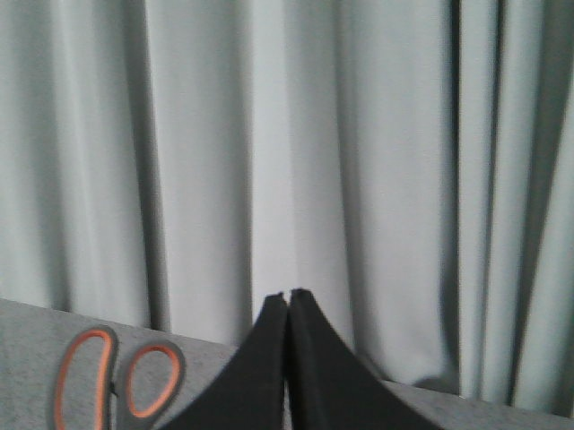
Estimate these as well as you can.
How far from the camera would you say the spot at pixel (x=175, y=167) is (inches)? 20.5 inches
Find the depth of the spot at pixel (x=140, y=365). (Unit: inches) 20.4 inches
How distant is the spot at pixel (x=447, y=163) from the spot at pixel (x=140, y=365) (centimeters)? 41.3 centimeters
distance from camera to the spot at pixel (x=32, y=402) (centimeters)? 45.5 centimeters
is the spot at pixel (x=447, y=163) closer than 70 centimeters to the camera yes
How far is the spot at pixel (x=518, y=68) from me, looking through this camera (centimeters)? 39.0 centimeters
